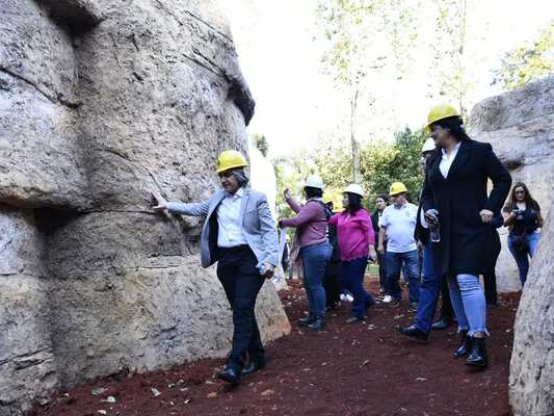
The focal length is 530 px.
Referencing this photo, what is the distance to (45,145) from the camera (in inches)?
197

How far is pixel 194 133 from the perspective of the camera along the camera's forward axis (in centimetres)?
625

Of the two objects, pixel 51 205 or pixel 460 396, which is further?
pixel 51 205

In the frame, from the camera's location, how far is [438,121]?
4462 millimetres

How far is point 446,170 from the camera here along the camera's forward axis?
4.49 m

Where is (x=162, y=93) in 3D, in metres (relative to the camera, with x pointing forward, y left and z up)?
(5.90, 1.26, 1.26)

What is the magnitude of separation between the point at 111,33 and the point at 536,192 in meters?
6.95

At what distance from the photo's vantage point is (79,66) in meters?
5.68

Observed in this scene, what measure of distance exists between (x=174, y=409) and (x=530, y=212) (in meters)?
5.41

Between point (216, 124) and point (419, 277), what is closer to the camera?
point (216, 124)

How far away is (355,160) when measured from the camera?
2194 centimetres

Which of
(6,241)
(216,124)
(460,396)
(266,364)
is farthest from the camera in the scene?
(216,124)

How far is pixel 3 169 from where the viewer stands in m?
4.50

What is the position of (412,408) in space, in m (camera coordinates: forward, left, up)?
(3.73, -0.95, -1.40)

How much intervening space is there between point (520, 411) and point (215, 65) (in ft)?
17.2

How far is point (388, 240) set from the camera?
819cm

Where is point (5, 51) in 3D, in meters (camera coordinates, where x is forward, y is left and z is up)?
(4.67, 2.34, 1.35)

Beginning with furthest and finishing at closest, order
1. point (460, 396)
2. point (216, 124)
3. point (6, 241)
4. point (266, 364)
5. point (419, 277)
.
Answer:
point (419, 277), point (216, 124), point (266, 364), point (6, 241), point (460, 396)

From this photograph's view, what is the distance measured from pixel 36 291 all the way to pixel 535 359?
162 inches

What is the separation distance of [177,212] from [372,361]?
2505 millimetres

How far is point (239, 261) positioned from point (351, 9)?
17.8 m

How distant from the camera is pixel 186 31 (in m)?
6.32

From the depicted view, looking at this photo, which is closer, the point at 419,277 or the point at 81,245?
the point at 81,245
